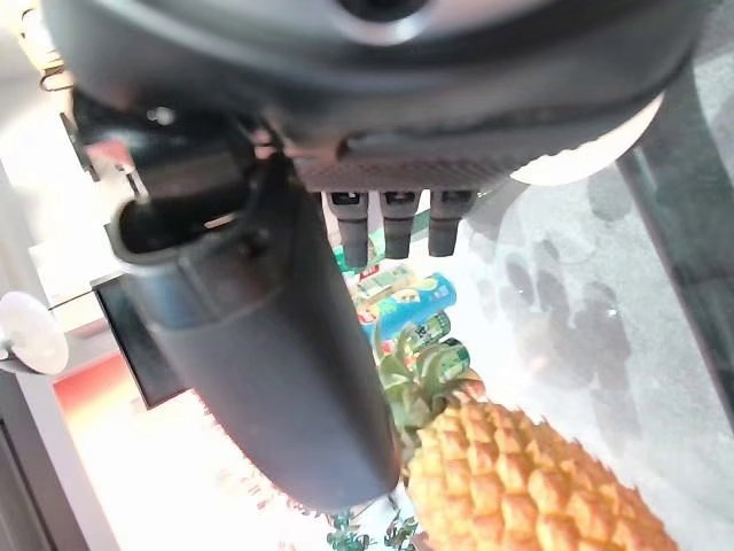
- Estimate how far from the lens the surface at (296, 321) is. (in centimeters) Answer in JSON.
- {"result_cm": 6.7}
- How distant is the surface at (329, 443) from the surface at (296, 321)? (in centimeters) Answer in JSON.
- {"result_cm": 3.7}
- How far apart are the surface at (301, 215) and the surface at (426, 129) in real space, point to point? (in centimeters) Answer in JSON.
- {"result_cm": 2.6}
